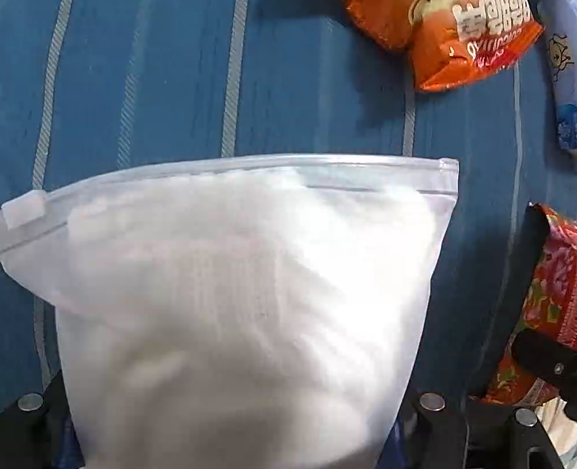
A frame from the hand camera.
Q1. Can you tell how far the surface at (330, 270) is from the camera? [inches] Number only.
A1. 3.1

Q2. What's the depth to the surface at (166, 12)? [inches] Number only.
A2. 4.7

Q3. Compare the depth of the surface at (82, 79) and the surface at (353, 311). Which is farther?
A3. surface at (82, 79)

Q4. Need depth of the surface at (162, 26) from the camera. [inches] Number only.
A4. 4.7

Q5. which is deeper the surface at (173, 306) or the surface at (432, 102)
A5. surface at (432, 102)

